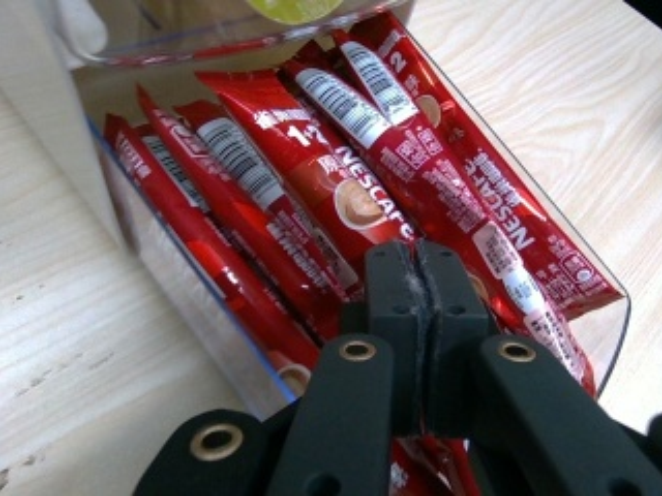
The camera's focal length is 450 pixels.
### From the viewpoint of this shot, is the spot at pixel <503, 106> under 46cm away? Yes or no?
Yes

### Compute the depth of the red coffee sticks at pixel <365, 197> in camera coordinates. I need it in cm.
12.5cm or so.

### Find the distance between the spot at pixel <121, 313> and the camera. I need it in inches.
Approximately 7.1in.

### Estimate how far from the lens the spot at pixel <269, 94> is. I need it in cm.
The spot at pixel <269, 94> sits about 14.0cm away.

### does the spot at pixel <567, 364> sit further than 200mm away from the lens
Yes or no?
No

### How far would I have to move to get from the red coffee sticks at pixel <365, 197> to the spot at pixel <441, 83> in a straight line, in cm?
The distance is about 7.3cm.

